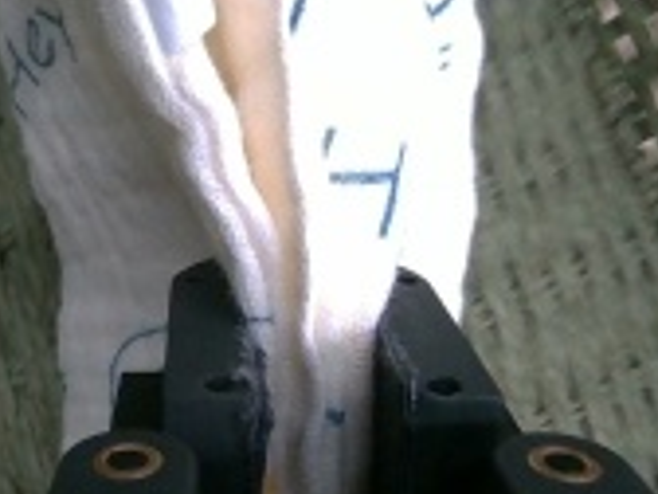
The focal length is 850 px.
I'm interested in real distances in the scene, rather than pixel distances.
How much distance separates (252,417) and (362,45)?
43 mm

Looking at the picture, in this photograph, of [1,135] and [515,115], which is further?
[515,115]

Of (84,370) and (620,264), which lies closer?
(84,370)

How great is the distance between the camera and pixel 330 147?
0.091m

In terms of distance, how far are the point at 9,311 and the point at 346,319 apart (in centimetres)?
9.3

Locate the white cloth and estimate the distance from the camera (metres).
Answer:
[385,92], 0.097 metres

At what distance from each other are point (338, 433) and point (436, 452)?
14 mm

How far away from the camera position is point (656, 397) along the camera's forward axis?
0.208 m

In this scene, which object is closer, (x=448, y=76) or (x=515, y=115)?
(x=448, y=76)

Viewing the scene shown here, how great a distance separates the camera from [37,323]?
15.9cm

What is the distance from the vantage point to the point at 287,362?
89 mm

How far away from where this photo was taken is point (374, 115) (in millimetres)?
95

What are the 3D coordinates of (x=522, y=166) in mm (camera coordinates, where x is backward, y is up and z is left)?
(-205, 18, -44)

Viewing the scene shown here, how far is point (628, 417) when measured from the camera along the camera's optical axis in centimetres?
20.5

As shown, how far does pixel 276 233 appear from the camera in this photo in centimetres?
8.9

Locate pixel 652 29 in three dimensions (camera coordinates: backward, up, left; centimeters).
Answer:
(-19.8, 4.8, -7.0)

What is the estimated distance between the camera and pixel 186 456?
70mm

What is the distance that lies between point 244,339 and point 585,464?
33mm
